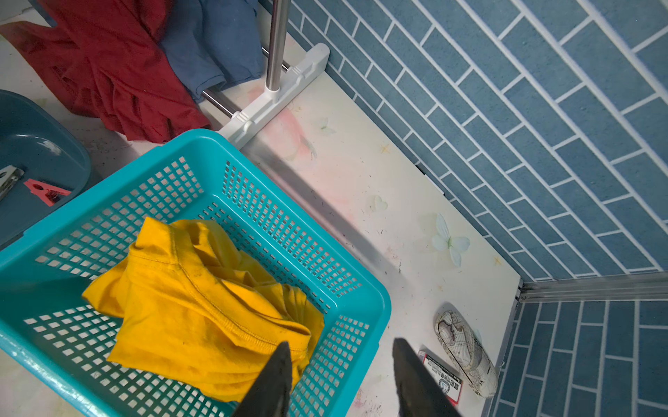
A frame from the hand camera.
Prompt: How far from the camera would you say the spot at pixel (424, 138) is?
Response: 20.9 in

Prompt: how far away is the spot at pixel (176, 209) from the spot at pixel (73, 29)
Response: 9.9 in

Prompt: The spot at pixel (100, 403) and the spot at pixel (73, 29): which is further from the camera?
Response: the spot at pixel (73, 29)

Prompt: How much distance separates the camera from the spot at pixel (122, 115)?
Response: 13.9 in

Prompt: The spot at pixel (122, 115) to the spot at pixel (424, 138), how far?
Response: 21.7 in

